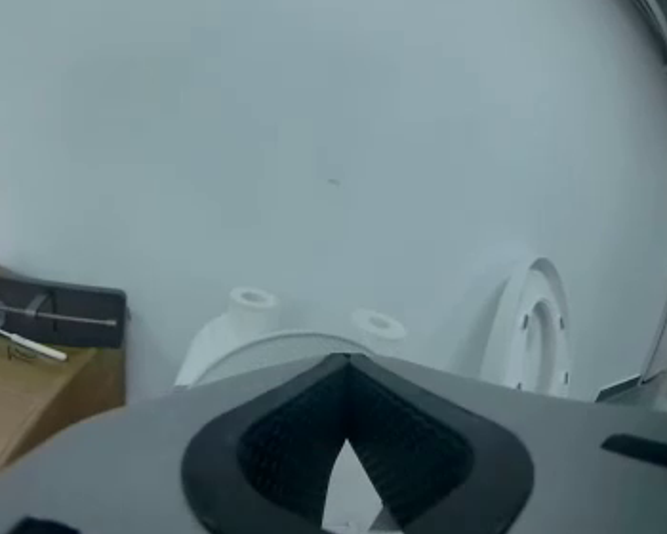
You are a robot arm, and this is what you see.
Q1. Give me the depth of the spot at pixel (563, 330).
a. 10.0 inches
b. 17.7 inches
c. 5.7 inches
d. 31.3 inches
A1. d

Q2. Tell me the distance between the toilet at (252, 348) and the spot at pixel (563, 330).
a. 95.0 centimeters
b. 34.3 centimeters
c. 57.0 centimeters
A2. a

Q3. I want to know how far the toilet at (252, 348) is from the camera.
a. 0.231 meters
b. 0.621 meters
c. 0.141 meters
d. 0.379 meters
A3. d

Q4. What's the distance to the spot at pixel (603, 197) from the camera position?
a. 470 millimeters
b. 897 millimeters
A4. b

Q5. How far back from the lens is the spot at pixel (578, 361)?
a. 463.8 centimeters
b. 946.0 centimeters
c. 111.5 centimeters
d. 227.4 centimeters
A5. c

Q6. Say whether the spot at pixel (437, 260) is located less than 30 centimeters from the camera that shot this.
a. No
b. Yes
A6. a

